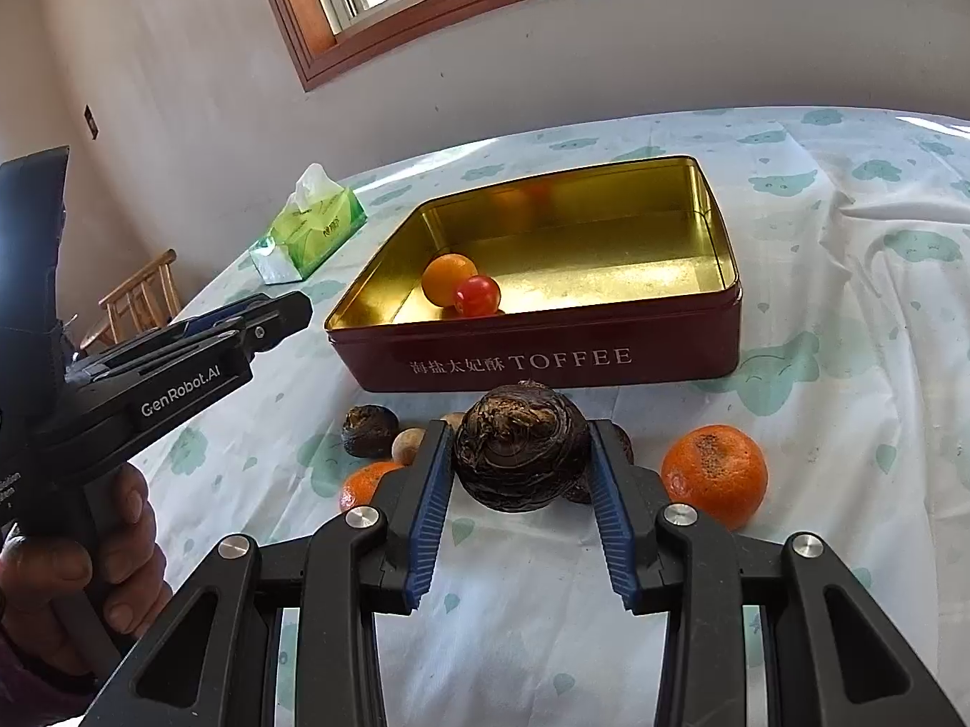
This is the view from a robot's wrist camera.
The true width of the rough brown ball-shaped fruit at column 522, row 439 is 4 centimetres.
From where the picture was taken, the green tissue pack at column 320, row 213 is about 48 centimetres away.
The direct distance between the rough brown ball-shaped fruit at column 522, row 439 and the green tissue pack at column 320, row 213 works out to 47 centimetres.
